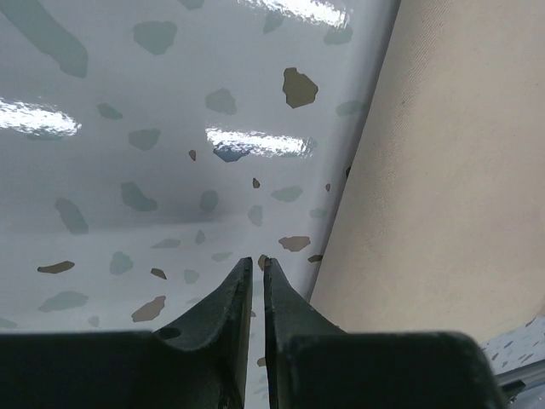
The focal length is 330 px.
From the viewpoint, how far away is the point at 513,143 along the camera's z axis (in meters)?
0.182

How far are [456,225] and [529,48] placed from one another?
96mm

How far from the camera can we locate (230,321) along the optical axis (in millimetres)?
80

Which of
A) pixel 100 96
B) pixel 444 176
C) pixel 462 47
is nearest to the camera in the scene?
pixel 100 96

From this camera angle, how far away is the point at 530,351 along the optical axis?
523 mm

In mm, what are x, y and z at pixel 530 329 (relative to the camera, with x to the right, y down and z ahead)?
(351, 170, 458)

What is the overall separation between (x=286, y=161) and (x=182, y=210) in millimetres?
55

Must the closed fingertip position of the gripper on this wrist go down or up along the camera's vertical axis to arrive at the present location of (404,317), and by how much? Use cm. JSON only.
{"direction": "down", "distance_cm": 5.0}

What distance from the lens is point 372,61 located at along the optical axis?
5.89 inches

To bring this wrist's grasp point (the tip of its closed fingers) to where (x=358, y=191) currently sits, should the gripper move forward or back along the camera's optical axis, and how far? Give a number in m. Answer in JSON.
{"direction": "forward", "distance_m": 0.022}

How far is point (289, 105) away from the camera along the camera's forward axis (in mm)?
147

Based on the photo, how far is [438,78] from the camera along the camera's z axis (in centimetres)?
14.5

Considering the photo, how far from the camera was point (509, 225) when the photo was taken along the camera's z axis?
0.717 feet

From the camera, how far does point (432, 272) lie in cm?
21.1

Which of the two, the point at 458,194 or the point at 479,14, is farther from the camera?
the point at 458,194

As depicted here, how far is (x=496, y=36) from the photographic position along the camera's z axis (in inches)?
5.73

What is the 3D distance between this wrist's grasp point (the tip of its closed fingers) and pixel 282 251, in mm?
48

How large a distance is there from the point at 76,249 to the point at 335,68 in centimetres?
14.0

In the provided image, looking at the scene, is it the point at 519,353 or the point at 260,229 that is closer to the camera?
the point at 260,229

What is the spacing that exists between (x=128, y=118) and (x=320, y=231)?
0.389 feet

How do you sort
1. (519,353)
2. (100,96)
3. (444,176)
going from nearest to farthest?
(100,96) < (444,176) < (519,353)

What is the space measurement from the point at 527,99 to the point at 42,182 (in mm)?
230

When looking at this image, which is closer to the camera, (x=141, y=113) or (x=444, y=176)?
(x=141, y=113)

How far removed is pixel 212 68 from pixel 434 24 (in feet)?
0.298

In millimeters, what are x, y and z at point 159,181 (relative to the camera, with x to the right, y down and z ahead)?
(-51, -11, 144)

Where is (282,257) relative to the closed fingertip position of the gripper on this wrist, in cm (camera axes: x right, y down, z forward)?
(1.1, 0.5, 4.9)

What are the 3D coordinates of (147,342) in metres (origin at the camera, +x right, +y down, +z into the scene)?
(-0.013, 0.014, 0.033)
